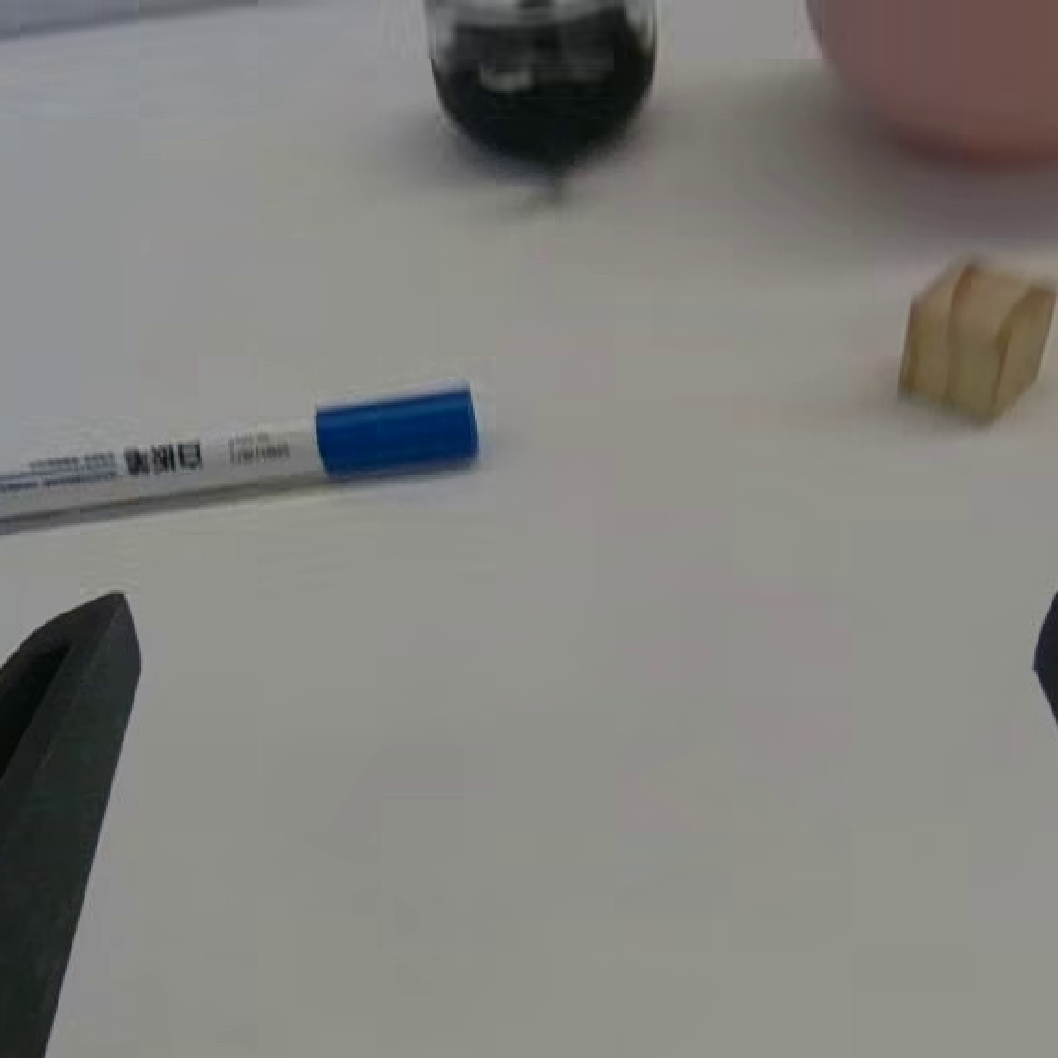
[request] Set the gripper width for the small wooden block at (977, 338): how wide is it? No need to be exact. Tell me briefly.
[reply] Best guess: 32 mm.
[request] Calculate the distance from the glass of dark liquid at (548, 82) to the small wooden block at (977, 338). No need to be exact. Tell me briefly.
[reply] roughly 178 mm
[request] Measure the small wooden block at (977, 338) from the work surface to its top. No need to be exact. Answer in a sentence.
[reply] It's 26 mm tall.
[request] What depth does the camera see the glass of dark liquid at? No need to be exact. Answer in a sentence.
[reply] The depth is 374 mm.
